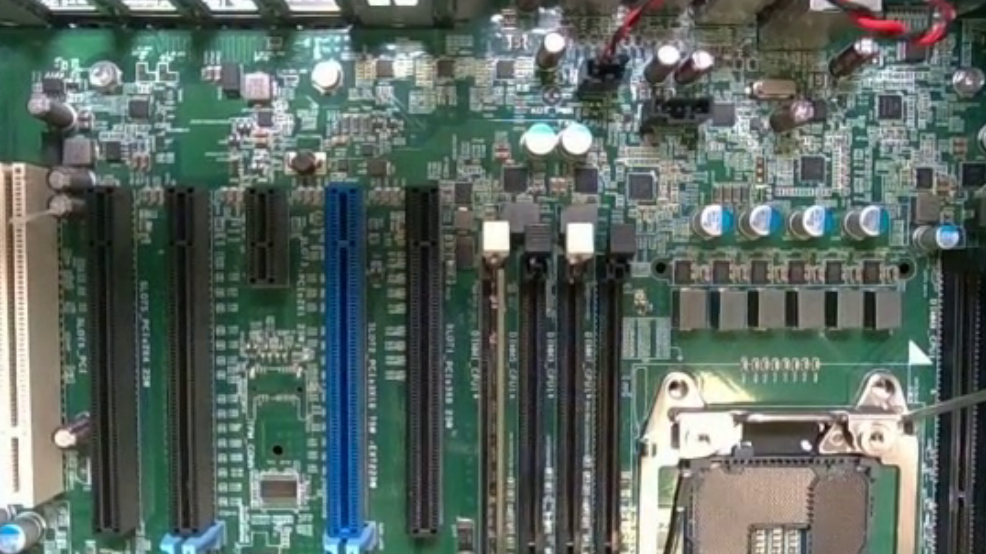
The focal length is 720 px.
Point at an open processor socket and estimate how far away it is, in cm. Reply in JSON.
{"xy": [783, 549], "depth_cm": 19.6}
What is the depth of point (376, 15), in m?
0.18
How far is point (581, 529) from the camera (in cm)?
19.5
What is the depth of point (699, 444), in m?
0.19
